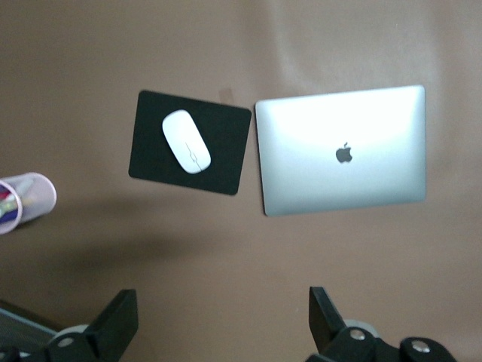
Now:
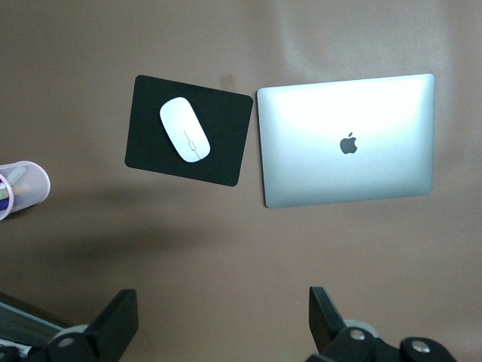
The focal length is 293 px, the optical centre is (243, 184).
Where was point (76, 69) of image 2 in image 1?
[82, 85]
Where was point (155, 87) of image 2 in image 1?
[157, 101]
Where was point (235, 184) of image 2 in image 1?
[235, 193]
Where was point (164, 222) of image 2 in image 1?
[166, 230]
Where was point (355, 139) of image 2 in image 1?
[350, 148]
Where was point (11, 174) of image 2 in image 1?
[19, 186]
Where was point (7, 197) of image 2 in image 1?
[16, 208]
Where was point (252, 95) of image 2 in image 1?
[251, 108]
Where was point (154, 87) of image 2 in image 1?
[156, 101]
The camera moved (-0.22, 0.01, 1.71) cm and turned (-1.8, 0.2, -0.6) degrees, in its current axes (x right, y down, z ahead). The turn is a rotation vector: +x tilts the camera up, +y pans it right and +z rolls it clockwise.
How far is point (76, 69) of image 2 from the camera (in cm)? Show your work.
Same point in image 1: (82, 85)
Lens distortion: small
Corrected for the turn = (82, 85) rotated by (1.8, -0.2, 0.6) degrees = (80, 73)
Disparity in x = 80 − 76 = 4 px, too small to triangulate
Depth by eye ≈ 49.5 cm
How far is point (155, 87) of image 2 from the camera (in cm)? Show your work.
Same point in image 1: (157, 101)
Lens distortion: small
Corrected for the turn = (157, 101) rotated by (1.8, -0.2, 0.6) degrees = (156, 90)
Disparity in y = 90 − 87 = 3 px, too small to triangulate
Depth by eye ≈ 49.9 cm
